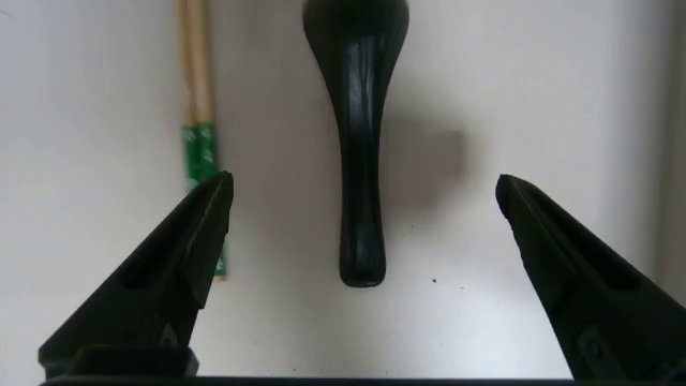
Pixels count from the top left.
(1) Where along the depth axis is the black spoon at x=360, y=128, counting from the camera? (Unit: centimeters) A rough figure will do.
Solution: Depth: 15 centimetres.
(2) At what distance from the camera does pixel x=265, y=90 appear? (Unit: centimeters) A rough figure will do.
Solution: Close to 17 centimetres.
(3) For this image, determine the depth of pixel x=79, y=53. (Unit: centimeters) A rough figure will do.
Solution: Pixel x=79, y=53 sits about 17 centimetres away.
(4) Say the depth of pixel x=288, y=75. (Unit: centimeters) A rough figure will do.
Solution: The camera is 17 centimetres from pixel x=288, y=75.
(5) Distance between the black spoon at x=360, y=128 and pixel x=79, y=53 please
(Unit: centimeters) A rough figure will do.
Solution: Looks like 14 centimetres.
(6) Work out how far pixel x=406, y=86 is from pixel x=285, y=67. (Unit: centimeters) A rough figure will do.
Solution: About 6 centimetres, straight-line.
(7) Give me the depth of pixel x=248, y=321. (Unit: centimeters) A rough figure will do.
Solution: 19 centimetres, roughly.
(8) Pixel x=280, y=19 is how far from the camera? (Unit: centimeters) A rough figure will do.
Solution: It's about 17 centimetres away.
